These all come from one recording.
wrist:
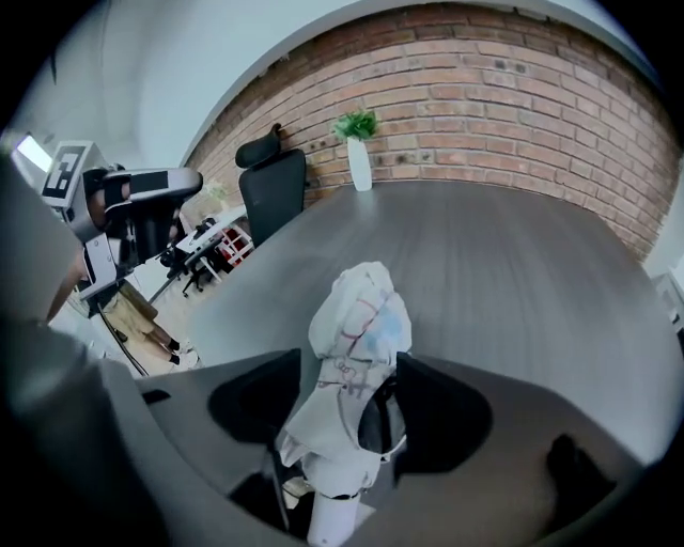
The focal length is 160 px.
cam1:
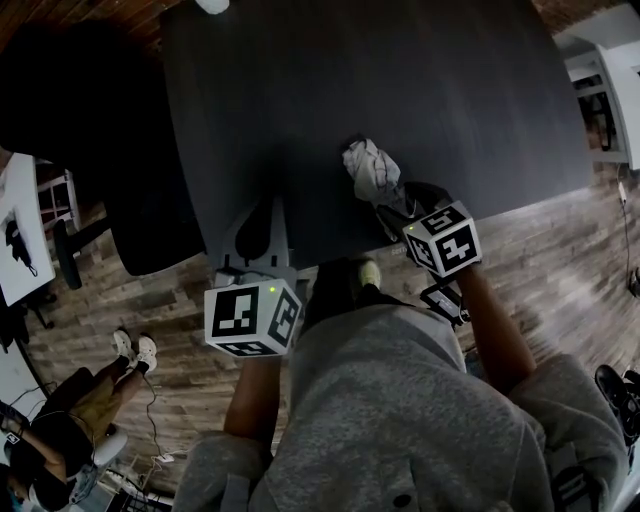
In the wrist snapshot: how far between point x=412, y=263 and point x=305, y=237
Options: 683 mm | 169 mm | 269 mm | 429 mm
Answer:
269 mm
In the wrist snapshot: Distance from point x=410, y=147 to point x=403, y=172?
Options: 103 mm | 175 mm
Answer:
103 mm
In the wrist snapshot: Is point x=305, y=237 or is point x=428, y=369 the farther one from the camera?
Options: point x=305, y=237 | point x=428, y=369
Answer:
point x=305, y=237
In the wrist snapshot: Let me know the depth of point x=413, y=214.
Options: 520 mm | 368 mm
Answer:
368 mm
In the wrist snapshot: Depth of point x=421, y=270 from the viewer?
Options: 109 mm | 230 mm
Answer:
230 mm
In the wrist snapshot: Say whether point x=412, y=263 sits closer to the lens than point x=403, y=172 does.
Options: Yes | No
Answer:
Yes
